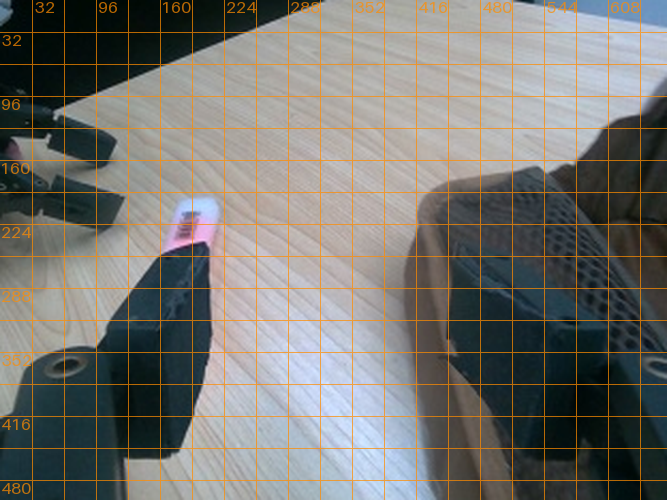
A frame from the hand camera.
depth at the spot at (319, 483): 16 cm.
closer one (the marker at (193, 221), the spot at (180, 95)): The marker at (193, 221).
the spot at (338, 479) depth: 16 cm.
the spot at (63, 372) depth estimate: 6 cm.
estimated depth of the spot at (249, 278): 24 cm.
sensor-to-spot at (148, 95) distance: 40 cm.
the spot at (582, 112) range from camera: 33 cm.
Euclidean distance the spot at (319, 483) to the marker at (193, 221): 15 cm.
